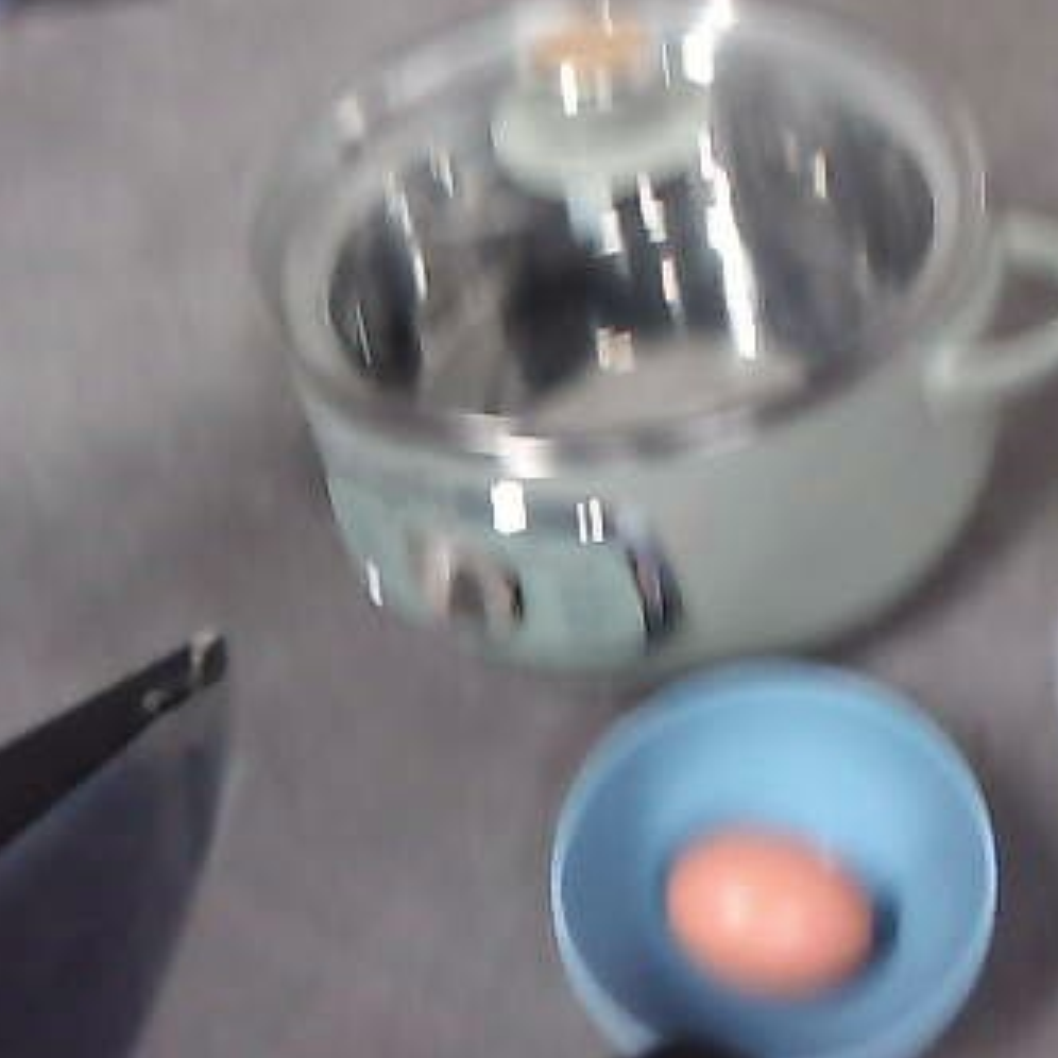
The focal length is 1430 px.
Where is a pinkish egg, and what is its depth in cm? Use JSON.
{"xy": [766, 909], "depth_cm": 39.7}
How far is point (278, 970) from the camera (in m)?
0.447
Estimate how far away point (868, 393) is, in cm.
40.5
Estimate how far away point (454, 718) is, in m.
0.501
